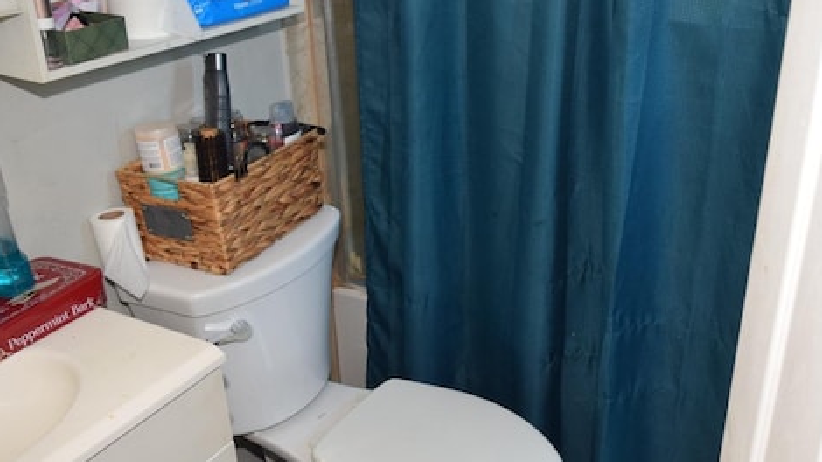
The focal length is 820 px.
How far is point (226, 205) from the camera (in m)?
1.431
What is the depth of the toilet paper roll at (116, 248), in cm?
139.1
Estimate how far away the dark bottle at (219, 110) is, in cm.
142.4
